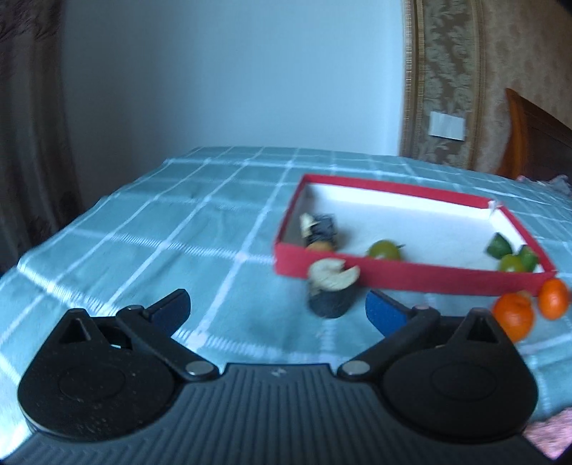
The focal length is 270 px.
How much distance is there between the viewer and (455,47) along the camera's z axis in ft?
2.138

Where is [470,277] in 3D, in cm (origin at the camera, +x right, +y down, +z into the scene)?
(16.9, 4.3, 18.6)

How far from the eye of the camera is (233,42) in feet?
2.309

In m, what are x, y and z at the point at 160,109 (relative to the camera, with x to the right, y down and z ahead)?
(-0.401, -0.404, 0.781)

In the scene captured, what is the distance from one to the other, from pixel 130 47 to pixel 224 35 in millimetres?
337

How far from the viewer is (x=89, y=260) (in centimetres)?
24.4

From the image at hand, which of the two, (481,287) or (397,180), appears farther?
(397,180)

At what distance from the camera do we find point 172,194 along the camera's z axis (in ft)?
1.336

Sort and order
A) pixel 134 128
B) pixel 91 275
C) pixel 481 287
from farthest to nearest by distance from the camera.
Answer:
pixel 134 128, pixel 91 275, pixel 481 287

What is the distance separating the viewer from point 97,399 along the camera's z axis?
0.040m

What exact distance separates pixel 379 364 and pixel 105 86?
1.053 meters

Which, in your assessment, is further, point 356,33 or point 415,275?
point 356,33

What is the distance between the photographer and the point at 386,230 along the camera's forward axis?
0.303 m

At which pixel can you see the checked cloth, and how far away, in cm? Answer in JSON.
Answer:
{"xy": [142, 258], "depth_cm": 25.6}

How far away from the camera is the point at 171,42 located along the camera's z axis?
676 mm

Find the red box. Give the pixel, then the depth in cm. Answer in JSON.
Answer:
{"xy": [410, 277], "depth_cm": 20.2}

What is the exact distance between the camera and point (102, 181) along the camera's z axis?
2.813 feet

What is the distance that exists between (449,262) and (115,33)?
1.115m

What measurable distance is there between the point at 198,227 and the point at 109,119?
0.782 meters
